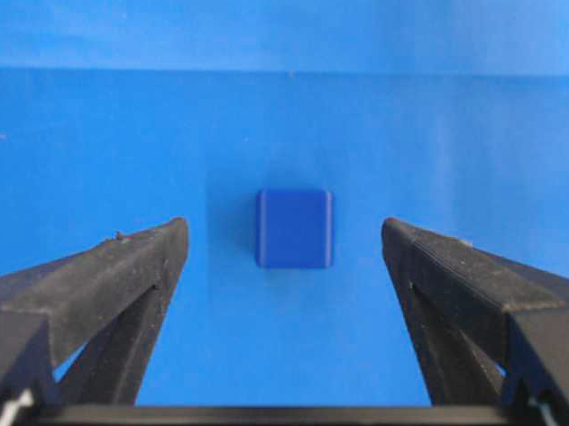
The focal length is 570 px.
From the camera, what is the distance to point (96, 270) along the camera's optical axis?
4.52 inches

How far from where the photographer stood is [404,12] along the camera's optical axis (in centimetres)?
32.5

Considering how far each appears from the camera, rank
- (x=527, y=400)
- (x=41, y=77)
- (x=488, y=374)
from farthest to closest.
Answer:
(x=41, y=77) → (x=488, y=374) → (x=527, y=400)

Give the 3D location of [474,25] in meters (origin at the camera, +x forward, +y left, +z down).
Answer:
(0.327, -0.108, -0.107)

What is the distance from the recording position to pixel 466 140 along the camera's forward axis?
13.00 inches

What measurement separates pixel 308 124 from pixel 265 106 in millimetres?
26

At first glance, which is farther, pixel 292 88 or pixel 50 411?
pixel 292 88

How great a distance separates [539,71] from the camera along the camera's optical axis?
1.083 feet

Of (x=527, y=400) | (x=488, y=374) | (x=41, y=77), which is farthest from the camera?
(x=41, y=77)

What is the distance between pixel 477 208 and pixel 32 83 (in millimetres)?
262

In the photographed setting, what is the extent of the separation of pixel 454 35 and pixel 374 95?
57mm

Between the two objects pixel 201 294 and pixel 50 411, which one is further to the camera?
pixel 201 294

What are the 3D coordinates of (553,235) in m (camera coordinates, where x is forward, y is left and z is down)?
(0.335, -0.156, 0.013)

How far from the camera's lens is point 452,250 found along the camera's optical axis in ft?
0.41

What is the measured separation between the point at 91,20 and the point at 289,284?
185 millimetres

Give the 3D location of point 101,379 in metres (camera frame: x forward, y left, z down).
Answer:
(0.126, 0.040, 0.037)

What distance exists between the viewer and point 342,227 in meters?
0.33

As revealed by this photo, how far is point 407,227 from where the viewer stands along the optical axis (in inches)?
5.85

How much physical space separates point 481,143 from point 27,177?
0.845ft

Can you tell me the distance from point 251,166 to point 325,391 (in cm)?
13.7

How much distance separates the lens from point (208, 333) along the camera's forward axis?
0.33m

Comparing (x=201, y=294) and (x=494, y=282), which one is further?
(x=201, y=294)

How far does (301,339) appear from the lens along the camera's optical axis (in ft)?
1.08
